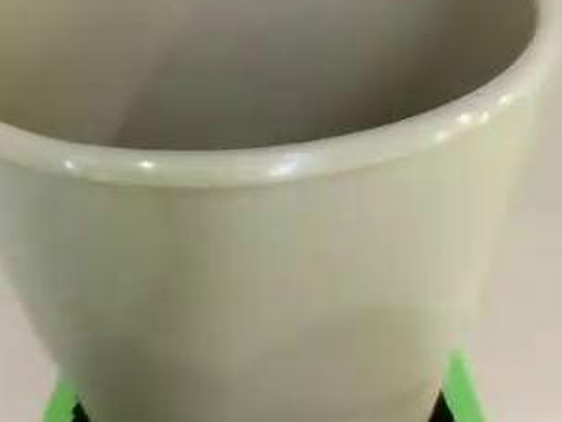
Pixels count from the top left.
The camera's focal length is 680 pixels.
Q1. Which has the larger depth value, pixel (495,378) or pixel (25,385)?
A) pixel (495,378) B) pixel (25,385)
A1. A

Q2. Less than 30 inches between the lens and pixel (540,404)?
A) No B) Yes
A2. B

Q3. Camera-to-pixel (10,370) range?
A) 15.4 inches B) 30.6 inches C) 60.9 inches
A3. A

Q4. What's the distance between pixel (25,385) and pixel (10,370)?
A) 0.5 inches B) 3.3 inches C) 1.8 inches D) 1.0 inches
A4. A

Q5. Pixel (495,378) and pixel (540,404): distance?
A) 3.4 inches B) 2.2 inches
A5. B

